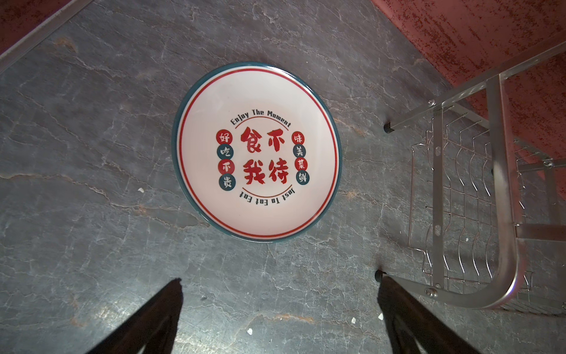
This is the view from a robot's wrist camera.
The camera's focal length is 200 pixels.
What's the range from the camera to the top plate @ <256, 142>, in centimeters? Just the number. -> 24.6
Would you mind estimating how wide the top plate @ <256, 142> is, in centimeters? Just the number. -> 19.9
